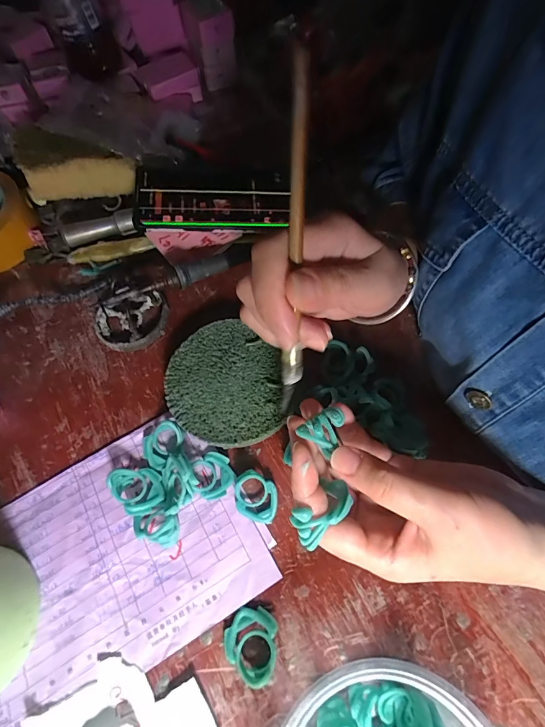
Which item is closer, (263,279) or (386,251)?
(263,279)

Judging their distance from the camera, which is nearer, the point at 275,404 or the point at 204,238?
the point at 275,404

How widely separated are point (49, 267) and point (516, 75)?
0.41 m

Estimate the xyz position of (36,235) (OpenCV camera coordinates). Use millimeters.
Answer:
(-250, -135, 396)

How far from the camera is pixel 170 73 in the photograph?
1.604ft

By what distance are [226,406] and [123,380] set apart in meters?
0.11

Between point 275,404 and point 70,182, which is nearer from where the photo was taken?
point 275,404

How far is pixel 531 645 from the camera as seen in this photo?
0.760 ft

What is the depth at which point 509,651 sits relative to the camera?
23.1cm

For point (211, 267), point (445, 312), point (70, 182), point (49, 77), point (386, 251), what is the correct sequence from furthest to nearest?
point (49, 77) > point (70, 182) > point (211, 267) > point (445, 312) > point (386, 251)

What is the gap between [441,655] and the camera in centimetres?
23.2

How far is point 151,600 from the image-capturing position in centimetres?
25.2

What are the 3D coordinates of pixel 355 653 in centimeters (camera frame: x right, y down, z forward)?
(5.2, 18.2, 23.5)

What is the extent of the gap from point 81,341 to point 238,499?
212 millimetres

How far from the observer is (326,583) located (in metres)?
0.25

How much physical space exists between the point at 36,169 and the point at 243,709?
0.48 meters

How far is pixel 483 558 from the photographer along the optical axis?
0.18m

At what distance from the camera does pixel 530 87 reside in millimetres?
190

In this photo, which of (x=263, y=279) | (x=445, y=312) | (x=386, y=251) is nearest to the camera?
(x=263, y=279)

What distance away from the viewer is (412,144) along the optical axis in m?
0.30

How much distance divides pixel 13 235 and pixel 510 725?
1.800ft

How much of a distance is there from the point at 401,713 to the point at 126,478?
222mm

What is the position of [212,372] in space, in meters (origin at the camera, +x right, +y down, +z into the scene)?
(-0.048, 0.007, 0.303)
